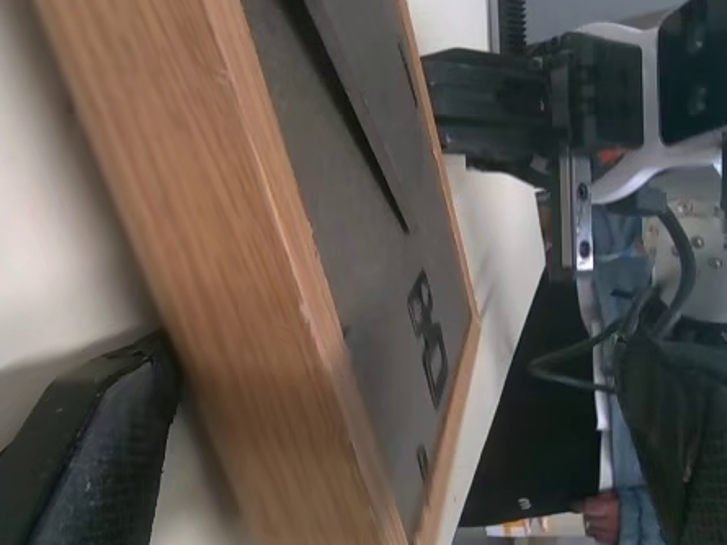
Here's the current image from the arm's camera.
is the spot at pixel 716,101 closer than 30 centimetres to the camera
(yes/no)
yes

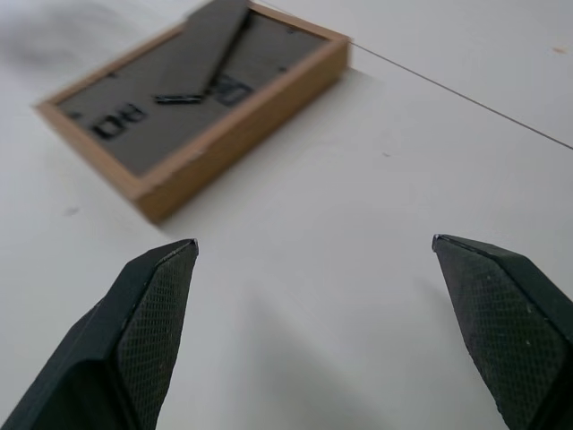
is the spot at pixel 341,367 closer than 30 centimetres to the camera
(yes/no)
yes

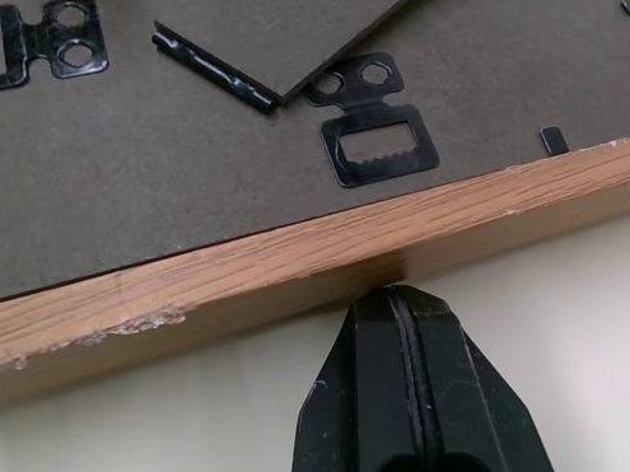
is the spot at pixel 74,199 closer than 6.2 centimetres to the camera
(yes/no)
no

